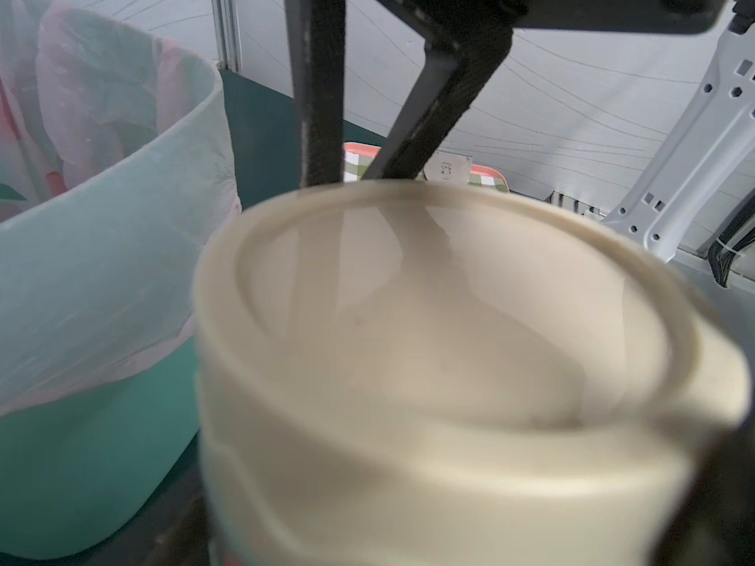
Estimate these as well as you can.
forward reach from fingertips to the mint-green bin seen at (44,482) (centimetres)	4.5
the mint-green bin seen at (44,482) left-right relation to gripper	left
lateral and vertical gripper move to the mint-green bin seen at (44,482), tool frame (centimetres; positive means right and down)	-18.1, 9.2
